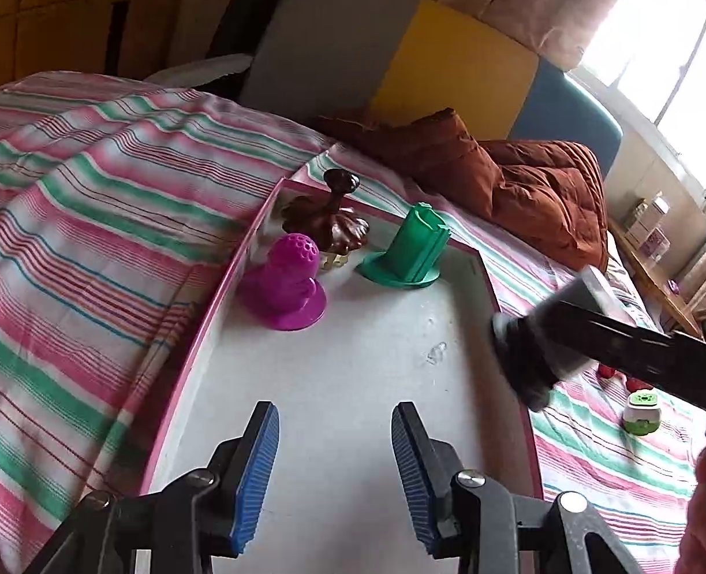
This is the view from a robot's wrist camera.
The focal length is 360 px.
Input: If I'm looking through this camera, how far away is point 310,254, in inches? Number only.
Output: 8
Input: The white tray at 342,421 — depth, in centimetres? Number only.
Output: 18
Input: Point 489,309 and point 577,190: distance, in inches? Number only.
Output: 19
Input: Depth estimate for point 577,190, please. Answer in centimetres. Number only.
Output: 56
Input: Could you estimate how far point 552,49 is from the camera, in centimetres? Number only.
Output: 76
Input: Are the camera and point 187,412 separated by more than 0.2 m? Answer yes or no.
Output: No
